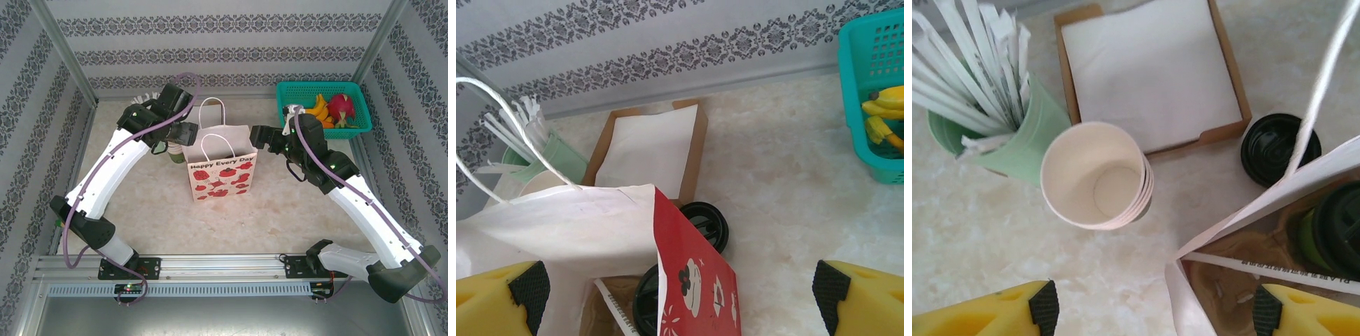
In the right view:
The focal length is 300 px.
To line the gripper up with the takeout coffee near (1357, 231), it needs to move 16 centimetres to the right.
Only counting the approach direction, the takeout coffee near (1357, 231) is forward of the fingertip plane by 14 centimetres.
